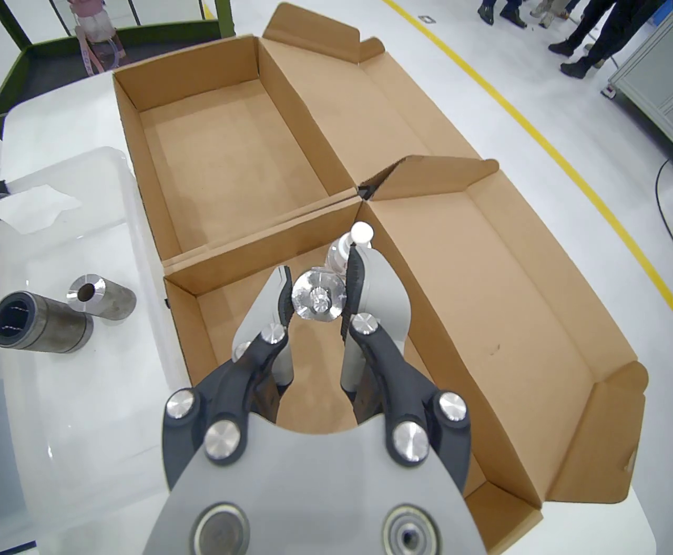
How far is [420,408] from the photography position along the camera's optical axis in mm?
65

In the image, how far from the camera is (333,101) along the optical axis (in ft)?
1.122

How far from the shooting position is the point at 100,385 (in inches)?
9.90

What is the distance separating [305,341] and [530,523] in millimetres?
249

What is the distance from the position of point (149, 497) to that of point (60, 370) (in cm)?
16.3

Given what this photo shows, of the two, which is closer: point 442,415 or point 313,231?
point 442,415

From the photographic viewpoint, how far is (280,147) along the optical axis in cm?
36.8

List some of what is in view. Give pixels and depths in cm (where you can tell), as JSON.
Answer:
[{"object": "smaller silver bushing", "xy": [102, 296], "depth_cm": 23.3}, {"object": "clear plastic bin", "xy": [104, 173]}, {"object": "dark cylindrical bushing", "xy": [41, 322]}]

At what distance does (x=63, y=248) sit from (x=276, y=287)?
362mm

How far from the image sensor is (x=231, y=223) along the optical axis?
1.052 ft

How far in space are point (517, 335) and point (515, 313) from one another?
2.8 centimetres

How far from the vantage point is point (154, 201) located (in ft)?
0.922

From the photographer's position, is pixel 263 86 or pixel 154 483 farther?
pixel 263 86

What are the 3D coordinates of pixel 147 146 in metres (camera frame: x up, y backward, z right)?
(0.175, -0.352, -0.260)

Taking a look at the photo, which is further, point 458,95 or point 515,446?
point 458,95

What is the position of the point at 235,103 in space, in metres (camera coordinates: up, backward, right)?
(0.264, -0.394, -0.147)

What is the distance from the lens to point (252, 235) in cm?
24.6

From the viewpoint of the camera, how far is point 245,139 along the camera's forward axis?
369 millimetres
